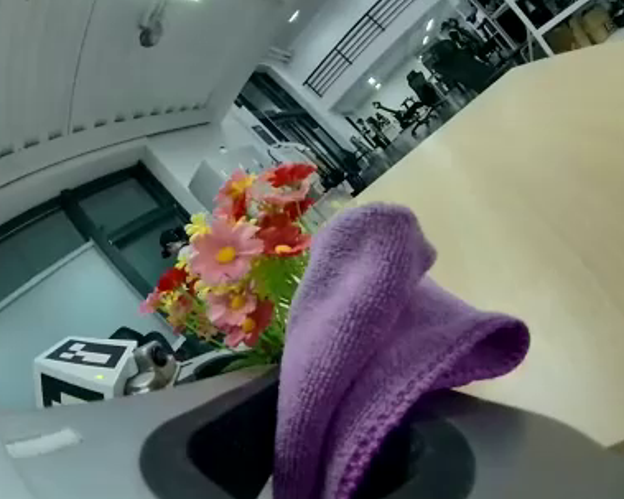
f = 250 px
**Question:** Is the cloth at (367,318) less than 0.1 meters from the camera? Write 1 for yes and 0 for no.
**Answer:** 1

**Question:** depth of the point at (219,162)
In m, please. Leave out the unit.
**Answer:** 2.2

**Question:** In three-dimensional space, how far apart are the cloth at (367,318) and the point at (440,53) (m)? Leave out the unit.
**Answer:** 2.4

